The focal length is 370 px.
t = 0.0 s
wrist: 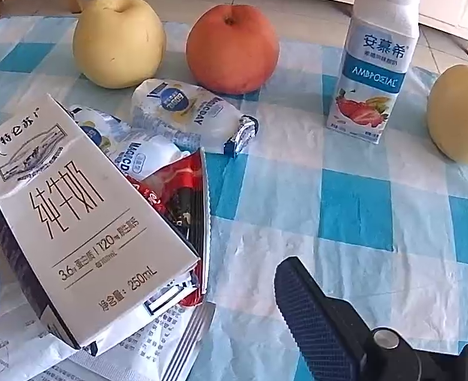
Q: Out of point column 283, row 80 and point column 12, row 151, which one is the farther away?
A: point column 283, row 80
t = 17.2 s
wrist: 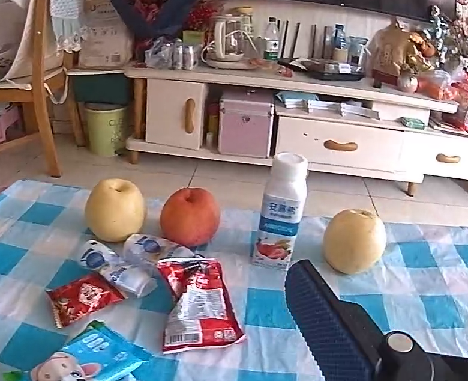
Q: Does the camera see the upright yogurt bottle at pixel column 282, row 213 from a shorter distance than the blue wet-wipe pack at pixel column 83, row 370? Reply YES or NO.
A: NO
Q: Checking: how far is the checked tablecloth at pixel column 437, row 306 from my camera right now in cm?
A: about 40.0 cm
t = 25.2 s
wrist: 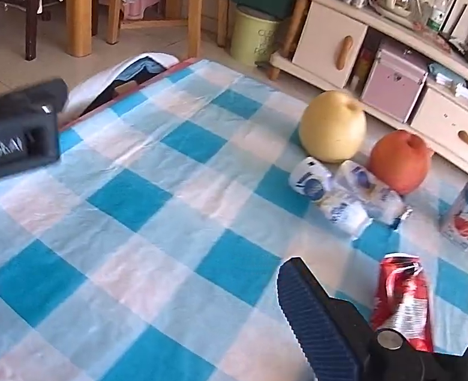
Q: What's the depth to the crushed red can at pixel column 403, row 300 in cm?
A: about 27.5 cm
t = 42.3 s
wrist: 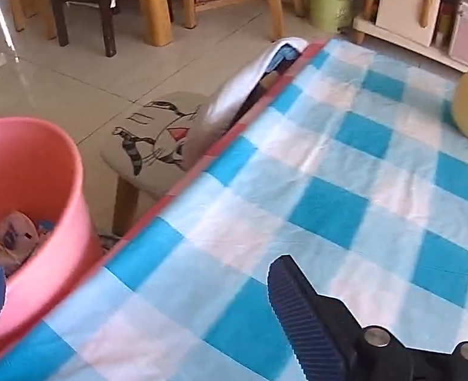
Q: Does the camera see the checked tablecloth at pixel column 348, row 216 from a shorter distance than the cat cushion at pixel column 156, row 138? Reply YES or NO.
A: YES
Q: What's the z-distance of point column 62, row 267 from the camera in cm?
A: about 22.7 cm
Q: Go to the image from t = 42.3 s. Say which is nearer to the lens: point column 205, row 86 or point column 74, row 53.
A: point column 205, row 86
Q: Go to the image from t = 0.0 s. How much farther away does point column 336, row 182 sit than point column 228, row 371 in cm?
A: about 7.8 cm
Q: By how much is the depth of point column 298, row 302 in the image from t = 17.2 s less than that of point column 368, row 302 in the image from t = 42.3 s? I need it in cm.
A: 13.7 cm
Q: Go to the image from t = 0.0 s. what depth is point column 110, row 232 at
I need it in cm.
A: about 13.3 cm
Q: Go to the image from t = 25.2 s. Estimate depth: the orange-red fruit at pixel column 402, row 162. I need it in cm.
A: about 39.4 cm
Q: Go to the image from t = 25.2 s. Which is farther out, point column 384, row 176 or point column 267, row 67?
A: point column 267, row 67
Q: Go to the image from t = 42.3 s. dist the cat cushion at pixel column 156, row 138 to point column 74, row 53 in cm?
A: about 106.7 cm
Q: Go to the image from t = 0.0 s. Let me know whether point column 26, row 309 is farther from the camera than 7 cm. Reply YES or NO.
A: YES
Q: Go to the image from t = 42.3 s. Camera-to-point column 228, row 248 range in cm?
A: about 27.0 cm
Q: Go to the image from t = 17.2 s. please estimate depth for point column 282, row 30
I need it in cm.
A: about 158.8 cm
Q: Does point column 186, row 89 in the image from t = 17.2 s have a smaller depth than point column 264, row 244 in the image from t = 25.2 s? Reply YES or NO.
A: NO
